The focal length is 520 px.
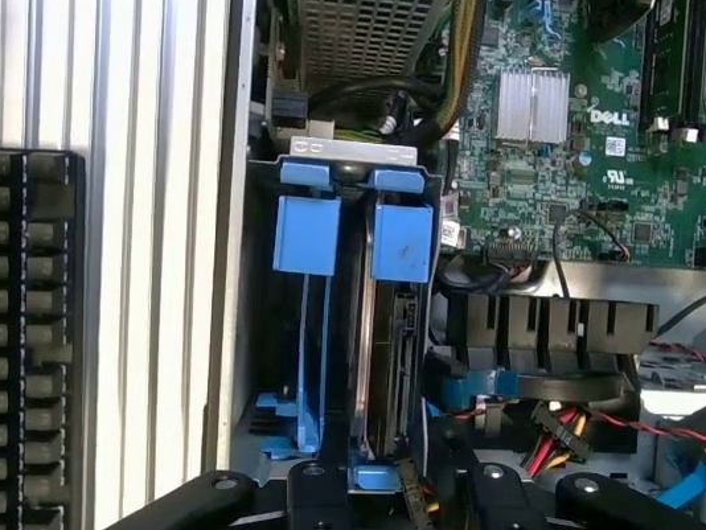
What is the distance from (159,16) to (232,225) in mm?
238

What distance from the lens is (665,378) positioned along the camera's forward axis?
28.2 cm

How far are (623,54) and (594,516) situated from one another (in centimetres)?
32.7

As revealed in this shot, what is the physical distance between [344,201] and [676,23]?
0.249m

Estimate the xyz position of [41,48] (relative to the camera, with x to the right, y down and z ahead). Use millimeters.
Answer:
(-196, -136, 326)

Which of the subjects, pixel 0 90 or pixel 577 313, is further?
pixel 0 90

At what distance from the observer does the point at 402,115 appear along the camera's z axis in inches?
12.93

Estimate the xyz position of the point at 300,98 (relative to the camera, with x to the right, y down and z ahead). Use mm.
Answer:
(-20, -62, 195)

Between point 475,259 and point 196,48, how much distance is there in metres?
0.224

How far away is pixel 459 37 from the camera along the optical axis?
9.62 inches

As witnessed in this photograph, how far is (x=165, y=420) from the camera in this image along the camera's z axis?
338 millimetres

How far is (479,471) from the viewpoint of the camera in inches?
4.23

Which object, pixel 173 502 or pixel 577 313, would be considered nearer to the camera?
pixel 173 502

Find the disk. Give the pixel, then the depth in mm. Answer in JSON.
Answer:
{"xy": [389, 360], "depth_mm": 190}

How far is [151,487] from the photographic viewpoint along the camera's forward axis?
1.114 feet

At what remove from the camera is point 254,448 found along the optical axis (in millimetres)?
208

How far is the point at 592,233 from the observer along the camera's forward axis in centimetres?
33.3

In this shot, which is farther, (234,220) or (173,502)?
(234,220)
